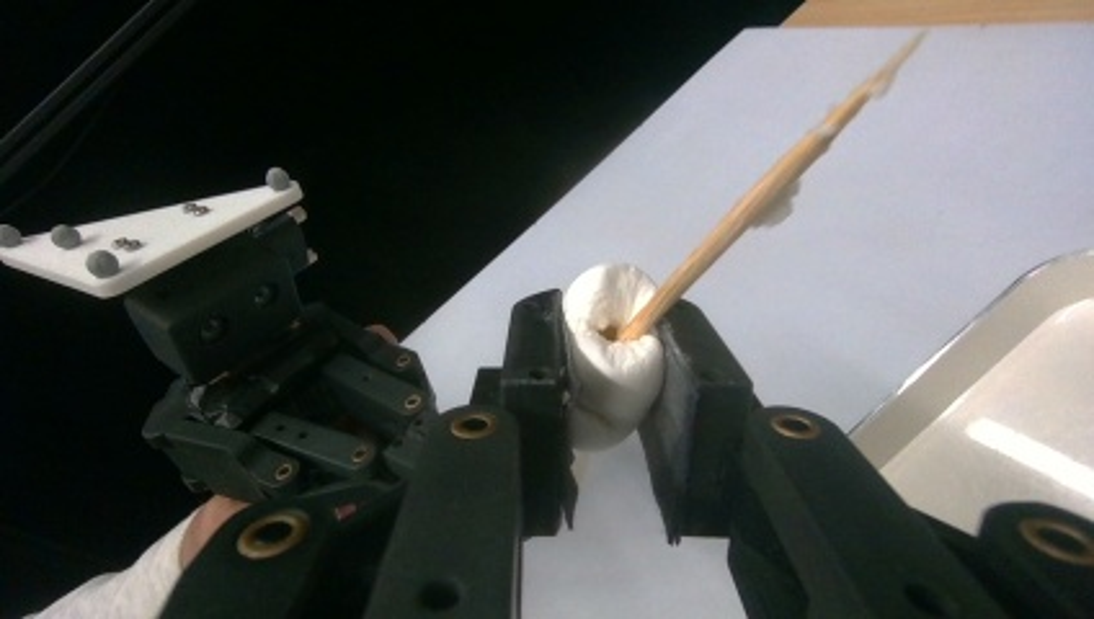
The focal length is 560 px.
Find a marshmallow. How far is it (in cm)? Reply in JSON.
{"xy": [617, 367], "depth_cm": 9.0}
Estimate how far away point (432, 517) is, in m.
0.056
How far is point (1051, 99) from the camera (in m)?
0.265
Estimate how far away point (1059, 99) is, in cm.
26.2
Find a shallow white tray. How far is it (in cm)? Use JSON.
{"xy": [979, 437], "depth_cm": 19.3}
